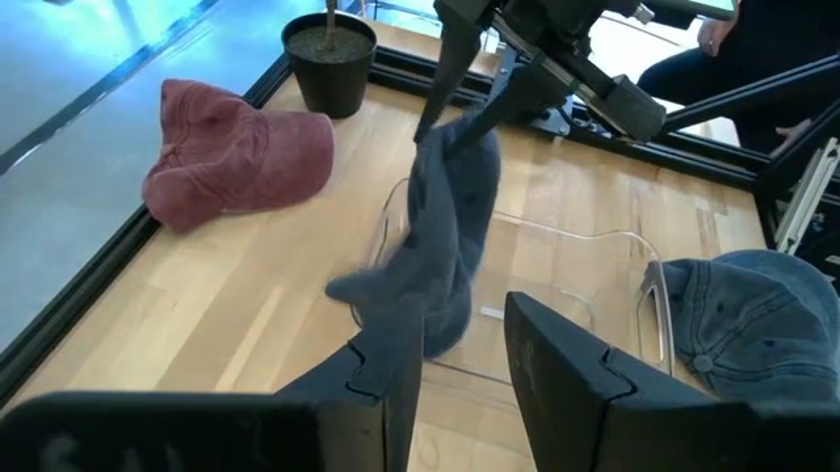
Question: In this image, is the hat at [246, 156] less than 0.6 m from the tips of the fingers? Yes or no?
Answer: yes

